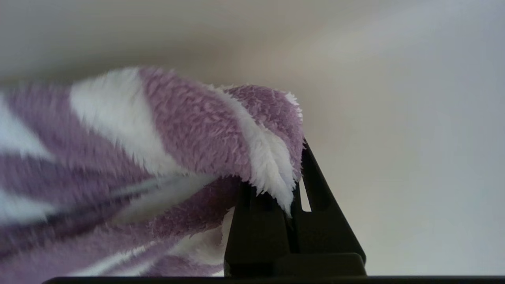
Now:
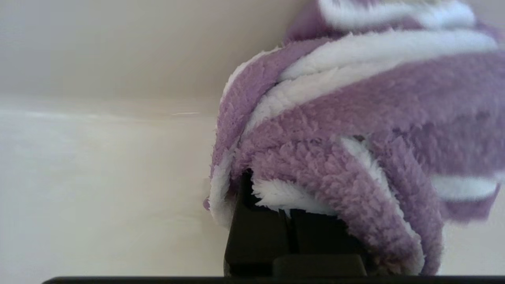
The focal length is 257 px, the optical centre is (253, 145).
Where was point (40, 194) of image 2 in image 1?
out of view
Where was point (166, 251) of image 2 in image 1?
out of view
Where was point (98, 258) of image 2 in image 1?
out of view
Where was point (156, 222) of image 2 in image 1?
out of view
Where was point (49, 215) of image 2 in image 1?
out of view
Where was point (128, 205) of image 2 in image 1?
out of view
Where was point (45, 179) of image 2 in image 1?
out of view
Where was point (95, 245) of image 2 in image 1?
out of view
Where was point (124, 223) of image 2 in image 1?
out of view
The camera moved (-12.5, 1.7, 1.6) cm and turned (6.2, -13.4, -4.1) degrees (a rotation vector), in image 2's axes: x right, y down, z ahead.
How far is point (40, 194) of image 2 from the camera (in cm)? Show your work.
In image 1: out of view, so can't triangulate
Depth ≈ 17.9 cm
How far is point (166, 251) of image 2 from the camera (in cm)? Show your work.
In image 1: out of view, so can't triangulate
Depth ≈ 18.0 cm
